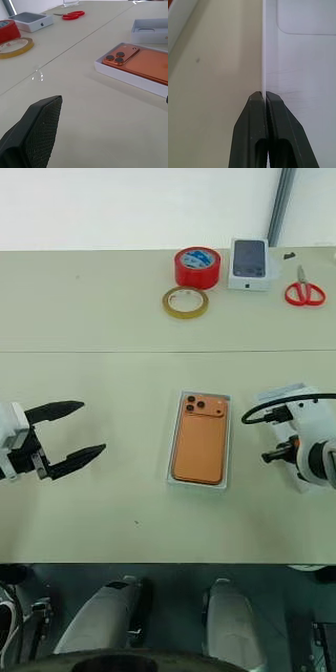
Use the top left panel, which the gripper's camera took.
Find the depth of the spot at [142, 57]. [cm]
25.8 centimeters.

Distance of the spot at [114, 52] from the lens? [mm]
282 millimeters.

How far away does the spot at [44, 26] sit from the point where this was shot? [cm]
55.6 centimeters.

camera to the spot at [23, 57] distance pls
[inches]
15.6 inches.

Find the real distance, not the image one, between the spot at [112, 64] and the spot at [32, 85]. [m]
0.148 meters.

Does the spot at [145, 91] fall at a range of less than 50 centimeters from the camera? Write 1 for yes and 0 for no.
1

